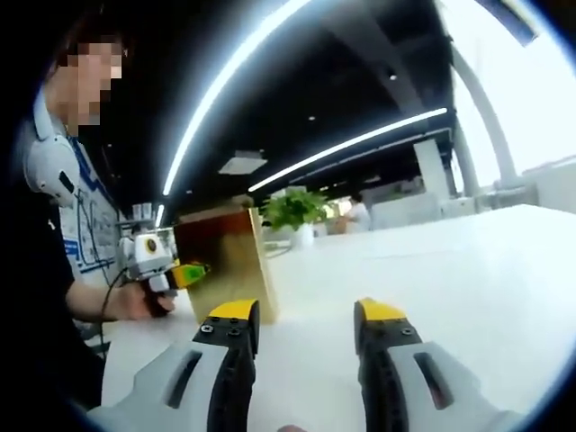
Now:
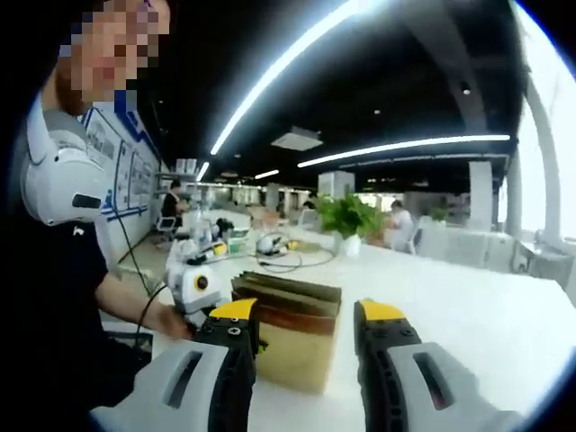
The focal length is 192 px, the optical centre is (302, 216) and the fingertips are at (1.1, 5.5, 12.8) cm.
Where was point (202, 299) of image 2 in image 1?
[154, 260]
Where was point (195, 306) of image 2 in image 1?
[149, 265]
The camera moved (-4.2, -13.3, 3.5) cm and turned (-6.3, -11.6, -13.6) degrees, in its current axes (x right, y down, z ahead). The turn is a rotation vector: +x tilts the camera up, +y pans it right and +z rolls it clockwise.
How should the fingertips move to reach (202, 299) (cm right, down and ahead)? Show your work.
Match in image 1: (154, 260)
Lens distortion: too large to triangulate
Depth by eye ≈ 24.3 cm
Right of the camera ≈ -15.3 cm
Down from the camera ≈ 12.6 cm
Offset = (right, down, depth) - fingertips = (-15.3, 12.6, 24.3) - (1.1, 5.5, 12.8) = (-16.4, 7.1, 11.5) cm
Between the fingers? no
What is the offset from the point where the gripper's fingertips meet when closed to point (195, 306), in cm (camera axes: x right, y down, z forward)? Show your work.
Match in image 1: (149, 265)
Lens distortion: too large to triangulate
Depth by eye ≈ 23.0 cm
Right of the camera ≈ -15.9 cm
Down from the camera ≈ 13.3 cm
Offset = (right, down, depth) - fingertips = (-15.9, 13.3, 23.0) - (1.1, 5.5, 12.8) = (-17.0, 7.8, 10.2) cm
Between the fingers? no
